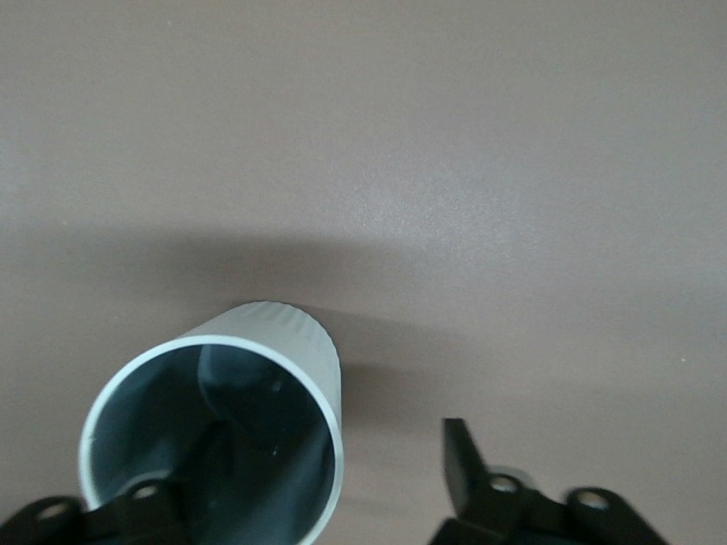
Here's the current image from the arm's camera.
Input: Which has the lower depth value, pixel x=111, y=453 or pixel x=17, y=162?
Output: Pixel x=111, y=453 is nearer the lens.
Input: Along the viewing direction, how far away is pixel x=73, y=220 in m?
Output: Roughly 0.207 meters from the viewpoint.
Input: Between pixel x=654, y=177 and pixel x=317, y=329, how far is it in m?
Output: Roughly 0.182 meters in a straight line.
Input: Say the depth of pixel x=317, y=329. [m]
Output: It's 0.205 meters away.
Input: How long would a straight line from pixel x=111, y=453 to pixel x=562, y=227 be in m?
Output: Around 0.213 meters, point to point.
